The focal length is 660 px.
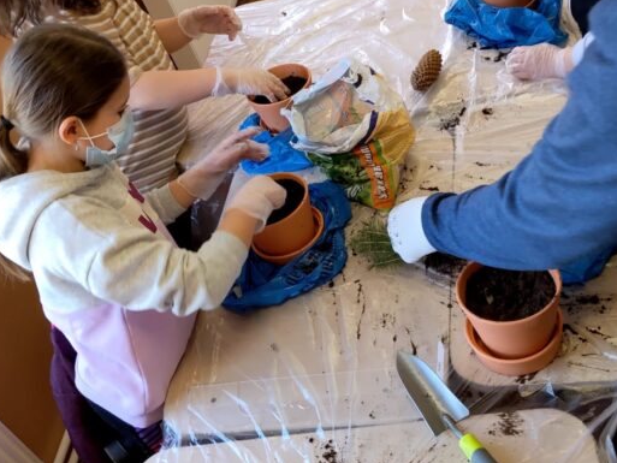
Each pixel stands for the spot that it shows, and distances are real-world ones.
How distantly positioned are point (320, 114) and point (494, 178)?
300 millimetres

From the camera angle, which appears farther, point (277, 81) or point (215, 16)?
point (215, 16)

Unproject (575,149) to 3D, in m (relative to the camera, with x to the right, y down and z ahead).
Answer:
(0.22, -0.07, 0.55)

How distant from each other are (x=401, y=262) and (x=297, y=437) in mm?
290

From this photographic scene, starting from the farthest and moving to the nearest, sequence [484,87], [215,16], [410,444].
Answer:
[215,16], [484,87], [410,444]

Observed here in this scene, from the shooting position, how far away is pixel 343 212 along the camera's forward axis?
1.05 metres

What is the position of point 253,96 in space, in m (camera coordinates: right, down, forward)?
(-0.10, -0.25, 1.22)

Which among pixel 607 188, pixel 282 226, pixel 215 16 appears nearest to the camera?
pixel 607 188

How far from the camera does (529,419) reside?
30.1 inches

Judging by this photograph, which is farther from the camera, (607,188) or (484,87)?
(484,87)

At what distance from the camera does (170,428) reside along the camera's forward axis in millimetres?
911

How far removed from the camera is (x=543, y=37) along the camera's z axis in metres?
1.19

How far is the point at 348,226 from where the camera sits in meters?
1.05

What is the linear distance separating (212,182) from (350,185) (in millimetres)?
263

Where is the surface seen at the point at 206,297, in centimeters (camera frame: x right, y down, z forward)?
(-14, 9, 87)

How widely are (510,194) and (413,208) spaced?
0.26 meters

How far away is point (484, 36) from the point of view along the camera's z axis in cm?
125

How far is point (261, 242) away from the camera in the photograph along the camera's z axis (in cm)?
102

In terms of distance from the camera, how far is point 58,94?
843mm

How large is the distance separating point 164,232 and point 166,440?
32cm

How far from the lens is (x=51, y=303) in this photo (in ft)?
2.96

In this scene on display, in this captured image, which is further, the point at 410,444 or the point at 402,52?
the point at 402,52

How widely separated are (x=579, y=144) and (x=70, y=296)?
662 mm
